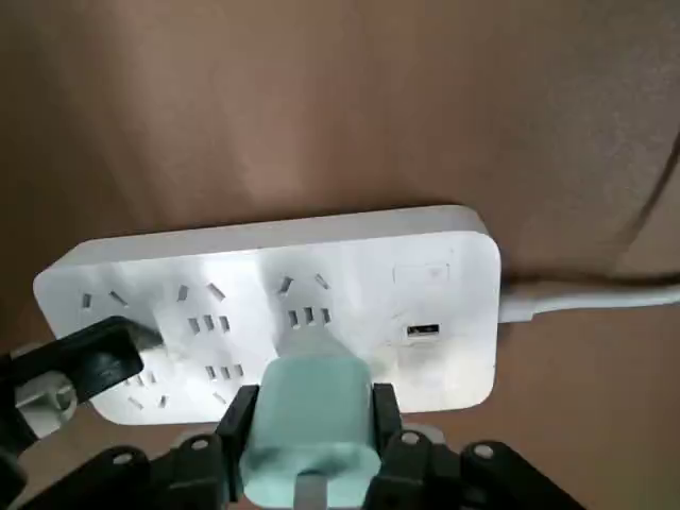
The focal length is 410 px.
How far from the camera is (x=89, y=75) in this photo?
150mm

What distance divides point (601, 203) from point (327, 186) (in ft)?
0.369

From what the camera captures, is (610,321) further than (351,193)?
Yes

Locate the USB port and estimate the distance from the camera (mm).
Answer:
[422,330], 163 mm

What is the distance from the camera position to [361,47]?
0.471ft

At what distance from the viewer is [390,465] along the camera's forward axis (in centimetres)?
9.5

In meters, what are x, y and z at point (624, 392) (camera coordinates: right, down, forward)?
(0.148, 0.071, 0.213)

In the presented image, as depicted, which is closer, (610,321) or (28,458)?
(610,321)

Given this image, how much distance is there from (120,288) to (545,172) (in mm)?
173

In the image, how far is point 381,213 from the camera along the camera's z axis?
0.165m

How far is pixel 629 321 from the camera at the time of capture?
0.634 feet

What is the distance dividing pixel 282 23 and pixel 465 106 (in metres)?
0.072

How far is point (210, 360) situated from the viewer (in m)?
0.173

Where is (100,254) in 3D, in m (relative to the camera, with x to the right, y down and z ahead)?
(-0.096, -0.001, 0.163)

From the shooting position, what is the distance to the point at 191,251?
0.509ft

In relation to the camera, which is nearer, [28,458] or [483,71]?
[483,71]

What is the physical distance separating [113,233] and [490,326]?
0.163 m

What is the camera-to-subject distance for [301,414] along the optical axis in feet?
0.421
